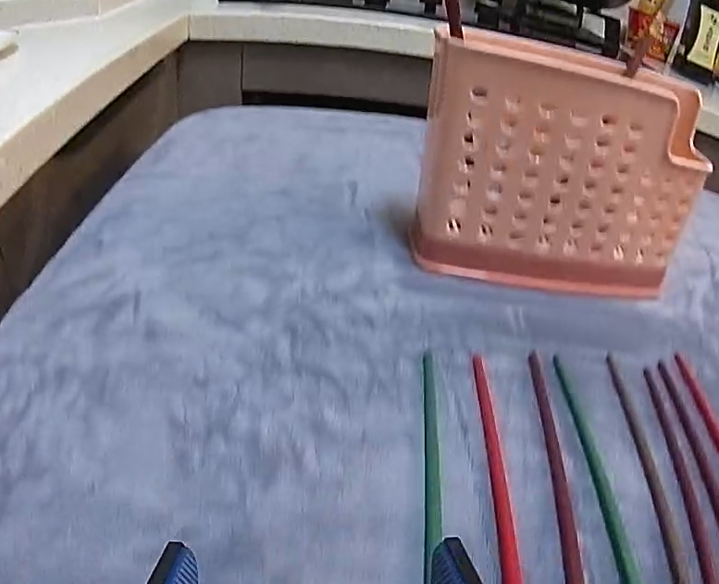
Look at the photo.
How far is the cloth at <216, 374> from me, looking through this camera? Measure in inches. Close to 10.5 inches.
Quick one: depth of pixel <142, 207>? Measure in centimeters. I'd estimate 39.2 centimeters.
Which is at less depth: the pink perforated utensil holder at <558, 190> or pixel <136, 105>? Should be the pink perforated utensil holder at <558, 190>.
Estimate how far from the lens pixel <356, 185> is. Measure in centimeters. Its depth is about 44.5 centimeters.
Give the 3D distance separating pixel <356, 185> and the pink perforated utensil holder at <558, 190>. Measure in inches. I'd say 6.8 inches.
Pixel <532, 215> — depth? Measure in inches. I'd estimate 13.0 inches.
